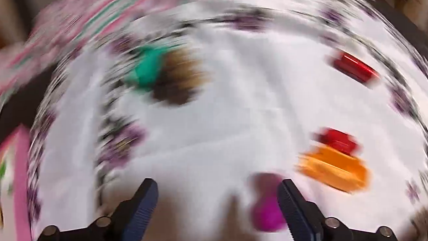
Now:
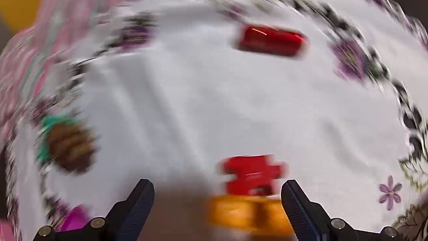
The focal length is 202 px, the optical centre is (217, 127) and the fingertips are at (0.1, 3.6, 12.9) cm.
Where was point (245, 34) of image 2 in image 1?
[340, 56]
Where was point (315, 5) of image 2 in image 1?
[382, 56]
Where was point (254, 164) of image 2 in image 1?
[341, 137]
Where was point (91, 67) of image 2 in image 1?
[201, 28]
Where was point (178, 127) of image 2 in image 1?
[286, 100]
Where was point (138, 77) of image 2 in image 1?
[252, 52]
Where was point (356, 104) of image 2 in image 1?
[398, 127]
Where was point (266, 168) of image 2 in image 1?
[348, 142]
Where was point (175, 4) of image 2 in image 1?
[289, 13]
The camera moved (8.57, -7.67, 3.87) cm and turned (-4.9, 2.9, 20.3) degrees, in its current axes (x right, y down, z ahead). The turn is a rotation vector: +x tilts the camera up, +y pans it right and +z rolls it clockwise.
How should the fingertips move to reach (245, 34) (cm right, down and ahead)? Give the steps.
Match in image 1: (340, 56)
Lens distortion: too large to triangulate
Estimated depth ≈ 19.6 cm
Right of the camera ≈ 3.1 cm
Down from the camera ≈ -9.9 cm
Offset = (right, down, depth) − fingertips = (3.1, -9.9, 19.6) − (0.1, 3.6, 12.9) = (3.0, -13.5, 6.7) cm
Would the fingertips close on that exact spot? no
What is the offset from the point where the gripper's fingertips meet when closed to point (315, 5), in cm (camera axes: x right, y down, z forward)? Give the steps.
Match in image 1: (382, 56)
Lens distortion: too large to triangulate
Estimated depth ≈ 20.2 cm
Right of the camera ≈ 12.6 cm
Down from the camera ≈ -15.6 cm
Offset = (right, down, depth) − fingertips = (12.6, -15.6, 20.2) − (0.1, 3.6, 12.9) = (12.5, -19.2, 7.3) cm
Would the fingertips close on that exact spot? no
